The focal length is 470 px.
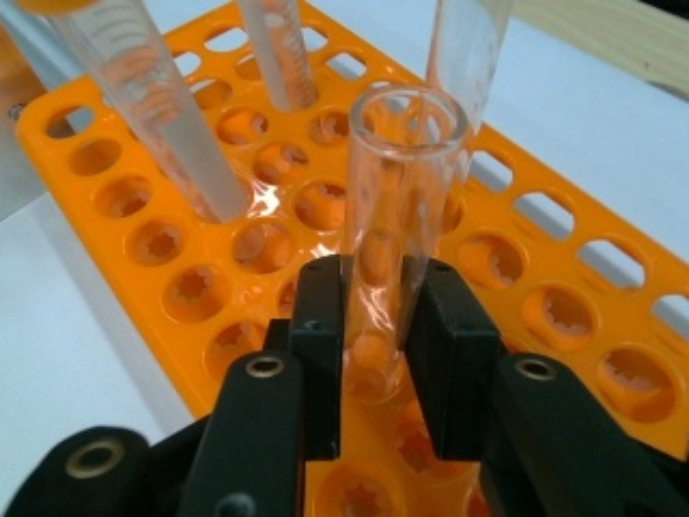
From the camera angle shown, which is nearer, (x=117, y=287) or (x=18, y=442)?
(x=117, y=287)

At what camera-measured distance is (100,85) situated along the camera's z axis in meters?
0.09

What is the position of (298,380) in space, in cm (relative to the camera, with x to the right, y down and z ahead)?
(-0.7, 1.7, 6.6)

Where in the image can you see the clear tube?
(399, 216)

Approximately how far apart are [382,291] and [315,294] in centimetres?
1.2

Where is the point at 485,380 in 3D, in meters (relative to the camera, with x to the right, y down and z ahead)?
(0.022, 0.019, 0.072)

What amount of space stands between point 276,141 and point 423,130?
0.09 meters

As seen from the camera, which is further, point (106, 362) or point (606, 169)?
point (606, 169)

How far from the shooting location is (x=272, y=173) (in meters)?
0.15

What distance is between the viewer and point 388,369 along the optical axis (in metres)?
0.09

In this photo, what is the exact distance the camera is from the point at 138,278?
129 millimetres

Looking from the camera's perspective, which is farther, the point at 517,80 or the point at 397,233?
the point at 517,80

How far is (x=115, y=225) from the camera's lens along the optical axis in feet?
0.45

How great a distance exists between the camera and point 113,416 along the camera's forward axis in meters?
0.16

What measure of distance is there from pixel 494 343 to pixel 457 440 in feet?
0.06

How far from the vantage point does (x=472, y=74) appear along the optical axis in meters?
0.08

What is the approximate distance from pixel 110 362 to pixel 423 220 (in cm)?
14.4

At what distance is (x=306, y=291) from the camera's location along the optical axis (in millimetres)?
84
